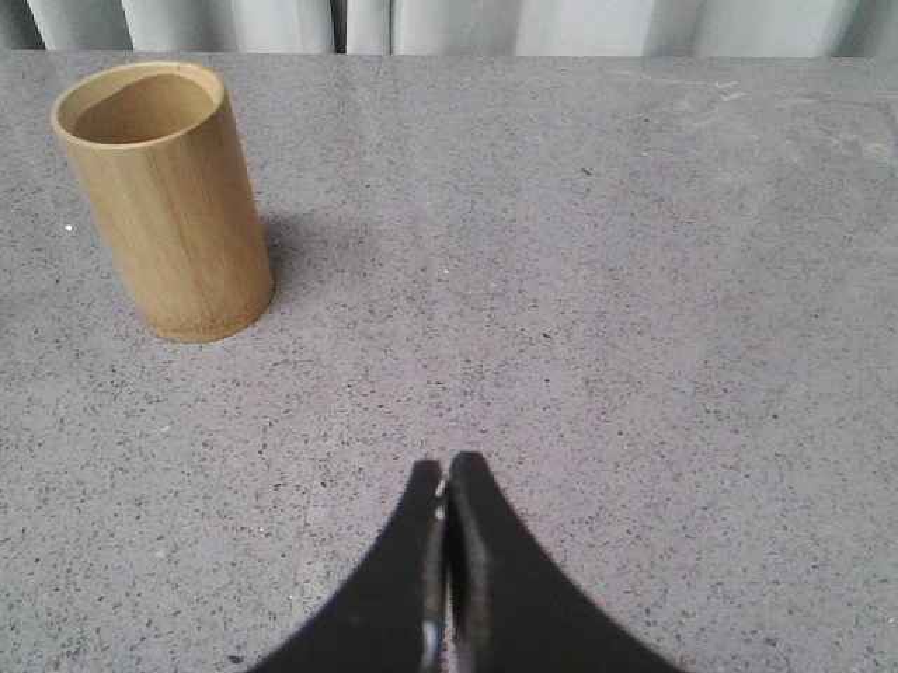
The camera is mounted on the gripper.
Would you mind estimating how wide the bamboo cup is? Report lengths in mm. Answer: ~74 mm
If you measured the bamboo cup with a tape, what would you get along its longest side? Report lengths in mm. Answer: ~145 mm
